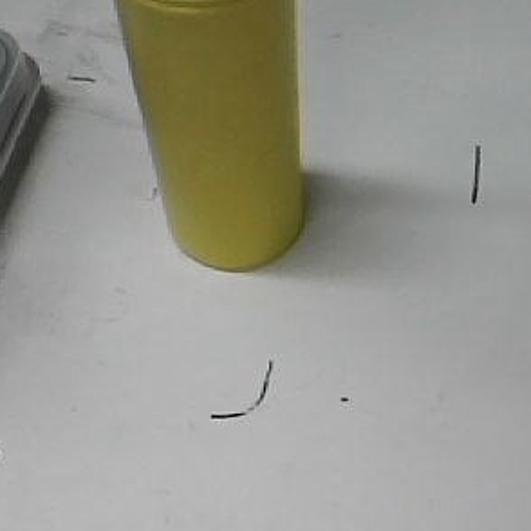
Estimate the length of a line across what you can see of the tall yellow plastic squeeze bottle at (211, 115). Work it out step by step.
Actual size ≈ 5.9 cm
Edge pixels: (144, 118), (297, 112)
Size in pixels = sqrt((297 - 144)^2 + (118 - 112)^2) = 153 px
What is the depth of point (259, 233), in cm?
39.6
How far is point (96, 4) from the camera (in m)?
0.496
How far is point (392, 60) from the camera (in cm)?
49.0
